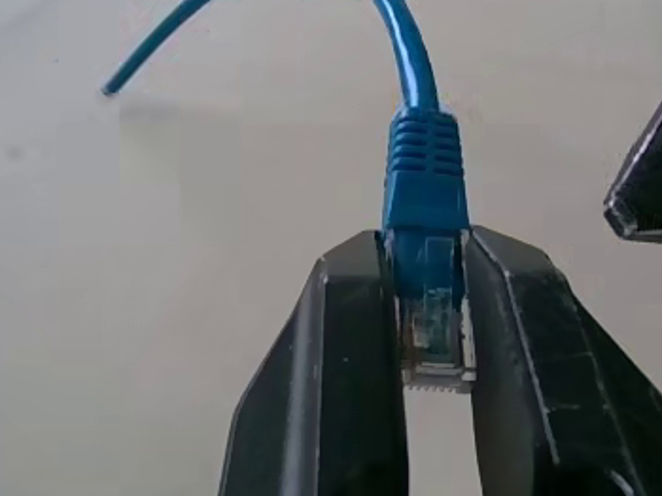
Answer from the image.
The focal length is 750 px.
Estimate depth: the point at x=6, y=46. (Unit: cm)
From the viewpoint of this photo, the point at x=6, y=46 is 29.0cm away.

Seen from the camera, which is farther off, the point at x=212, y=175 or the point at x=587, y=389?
Of the pair the point at x=212, y=175 and the point at x=587, y=389, the one farther out is the point at x=212, y=175.

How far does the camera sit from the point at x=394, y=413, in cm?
The photo places the point at x=394, y=413 at a depth of 6.5cm.

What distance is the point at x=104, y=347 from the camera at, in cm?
The point at x=104, y=347 is at a depth of 18.8cm.

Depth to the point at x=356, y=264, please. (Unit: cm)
Measured from the camera, the point at x=356, y=264 is 8.4cm away.

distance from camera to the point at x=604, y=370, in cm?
From where the picture was taken, the point at x=604, y=370 is about 6.7cm away.

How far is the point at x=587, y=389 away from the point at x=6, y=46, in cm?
The Euclidean distance from the point at x=587, y=389 to the point at x=6, y=46 measures 28.4cm.

